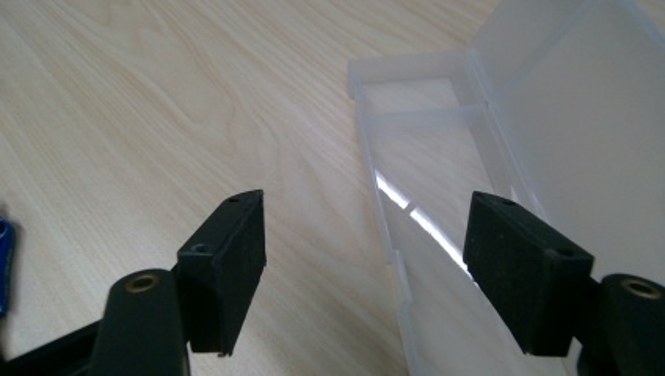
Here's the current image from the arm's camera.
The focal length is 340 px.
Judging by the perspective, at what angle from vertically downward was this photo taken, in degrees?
26
